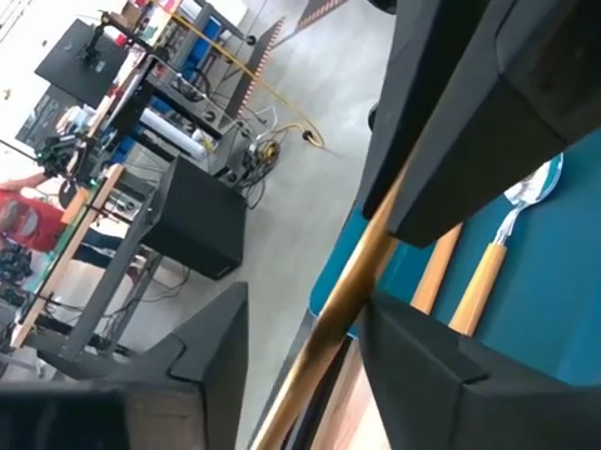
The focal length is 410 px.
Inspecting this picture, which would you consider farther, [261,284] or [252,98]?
[252,98]

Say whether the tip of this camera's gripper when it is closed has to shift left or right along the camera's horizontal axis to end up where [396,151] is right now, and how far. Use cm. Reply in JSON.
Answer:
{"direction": "right", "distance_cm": 2.1}

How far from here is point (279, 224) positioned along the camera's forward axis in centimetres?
235.0

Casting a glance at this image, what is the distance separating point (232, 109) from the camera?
4.016m

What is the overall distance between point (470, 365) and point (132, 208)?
10.385 feet

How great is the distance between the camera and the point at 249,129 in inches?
135.15

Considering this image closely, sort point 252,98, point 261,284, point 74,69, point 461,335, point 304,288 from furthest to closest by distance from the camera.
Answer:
point 252,98 > point 74,69 > point 261,284 > point 304,288 > point 461,335

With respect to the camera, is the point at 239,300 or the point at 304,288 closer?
the point at 239,300

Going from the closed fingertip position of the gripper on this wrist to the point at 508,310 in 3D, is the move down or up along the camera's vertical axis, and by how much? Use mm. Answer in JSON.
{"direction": "down", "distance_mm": 38}

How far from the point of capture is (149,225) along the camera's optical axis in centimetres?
224.2

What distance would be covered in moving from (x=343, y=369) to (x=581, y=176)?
9.13 inches

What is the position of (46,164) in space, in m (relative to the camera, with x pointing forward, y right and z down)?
(2.948, -1.947, -0.467)

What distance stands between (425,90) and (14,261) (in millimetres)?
3372

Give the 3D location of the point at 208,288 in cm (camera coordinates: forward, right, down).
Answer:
(260.0, -60.3, 41.2)

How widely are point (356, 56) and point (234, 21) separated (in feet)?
10.448

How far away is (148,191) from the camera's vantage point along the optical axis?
8.780 ft

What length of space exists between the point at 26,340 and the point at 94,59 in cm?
195.7

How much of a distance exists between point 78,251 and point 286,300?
165.5 cm

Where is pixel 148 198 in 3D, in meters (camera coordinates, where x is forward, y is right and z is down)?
(2.575, -0.995, -0.176)

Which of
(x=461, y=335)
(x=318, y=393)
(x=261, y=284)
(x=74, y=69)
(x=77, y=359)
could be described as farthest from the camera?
(x=74, y=69)

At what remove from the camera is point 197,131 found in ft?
12.582

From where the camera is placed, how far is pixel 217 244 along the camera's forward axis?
2381 millimetres

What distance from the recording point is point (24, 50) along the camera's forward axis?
3977mm

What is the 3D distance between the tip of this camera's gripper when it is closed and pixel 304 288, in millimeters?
1807

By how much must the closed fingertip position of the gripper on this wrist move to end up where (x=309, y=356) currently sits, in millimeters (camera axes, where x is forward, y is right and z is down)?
(-11, 1, 12)

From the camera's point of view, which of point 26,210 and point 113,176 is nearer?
point 113,176

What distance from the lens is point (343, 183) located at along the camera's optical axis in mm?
2105
